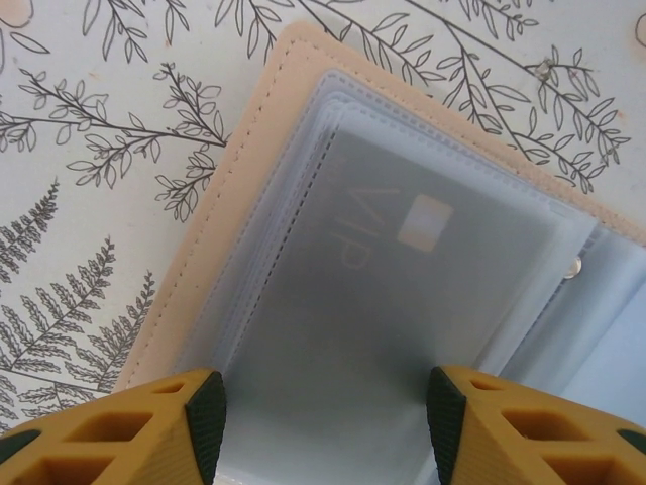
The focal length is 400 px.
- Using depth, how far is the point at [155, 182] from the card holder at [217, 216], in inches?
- Best guess: 0.7 in.
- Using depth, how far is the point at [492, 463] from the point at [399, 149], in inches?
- Best guess: 2.4 in.
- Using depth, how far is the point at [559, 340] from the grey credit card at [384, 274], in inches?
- Best guess: 1.8 in.
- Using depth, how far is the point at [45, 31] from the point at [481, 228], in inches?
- Best guess: 4.2 in.
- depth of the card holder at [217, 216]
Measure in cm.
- I'd say 9.5 cm.
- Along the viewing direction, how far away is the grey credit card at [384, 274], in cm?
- It's about 9.1 cm away.
